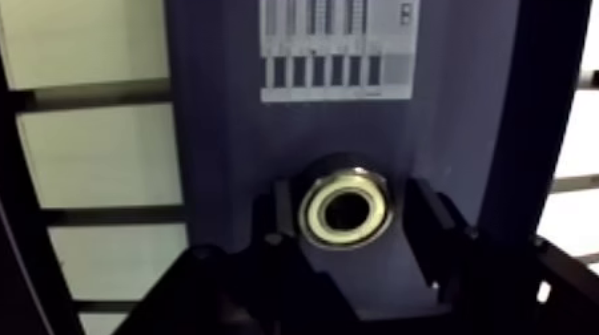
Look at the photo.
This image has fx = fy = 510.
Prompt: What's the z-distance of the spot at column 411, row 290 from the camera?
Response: 21.5 cm

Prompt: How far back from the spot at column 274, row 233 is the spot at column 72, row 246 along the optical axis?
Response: 4.9 cm

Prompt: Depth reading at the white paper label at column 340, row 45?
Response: 15.5 cm

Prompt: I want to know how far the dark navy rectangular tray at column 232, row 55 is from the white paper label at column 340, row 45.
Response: 3.3 cm

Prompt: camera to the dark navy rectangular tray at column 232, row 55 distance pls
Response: 15.2 cm

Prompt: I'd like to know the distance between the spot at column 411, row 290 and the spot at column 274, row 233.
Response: 9.9 cm

